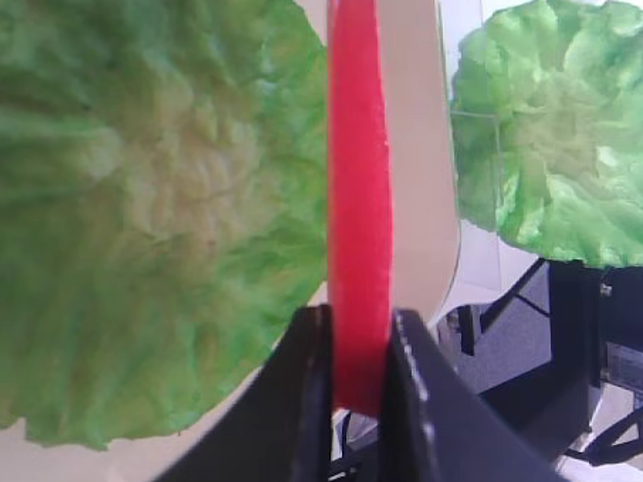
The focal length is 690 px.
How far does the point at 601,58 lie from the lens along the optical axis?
24.6cm

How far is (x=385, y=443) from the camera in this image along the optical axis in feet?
0.355

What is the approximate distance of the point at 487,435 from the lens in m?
0.080

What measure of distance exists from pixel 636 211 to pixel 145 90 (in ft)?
0.672

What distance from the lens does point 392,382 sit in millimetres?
99

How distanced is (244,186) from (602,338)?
363 millimetres

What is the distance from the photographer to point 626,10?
0.235 m

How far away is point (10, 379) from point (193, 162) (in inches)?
2.32

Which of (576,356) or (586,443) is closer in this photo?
(576,356)

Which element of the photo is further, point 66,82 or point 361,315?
point 66,82

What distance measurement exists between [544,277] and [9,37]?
1.309 feet

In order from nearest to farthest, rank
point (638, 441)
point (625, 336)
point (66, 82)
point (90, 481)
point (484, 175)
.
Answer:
point (66, 82) < point (90, 481) < point (484, 175) < point (625, 336) < point (638, 441)

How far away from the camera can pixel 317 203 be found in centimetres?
20.1

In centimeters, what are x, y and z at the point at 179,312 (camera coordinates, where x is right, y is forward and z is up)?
(-3.4, 17.2, -1.7)

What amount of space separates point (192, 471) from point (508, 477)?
3.2cm

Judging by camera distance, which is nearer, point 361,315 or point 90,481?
point 361,315

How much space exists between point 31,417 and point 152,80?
0.074 m

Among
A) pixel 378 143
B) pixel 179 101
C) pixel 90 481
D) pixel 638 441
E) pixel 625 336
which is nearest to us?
pixel 378 143

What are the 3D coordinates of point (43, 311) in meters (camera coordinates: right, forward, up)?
(-0.056, 0.146, -0.014)

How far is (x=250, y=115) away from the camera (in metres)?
0.176

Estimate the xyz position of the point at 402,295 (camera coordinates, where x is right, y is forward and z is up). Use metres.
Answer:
(0.031, 0.269, -0.021)

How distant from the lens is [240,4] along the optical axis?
16.4 cm

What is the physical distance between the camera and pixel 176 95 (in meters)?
0.158
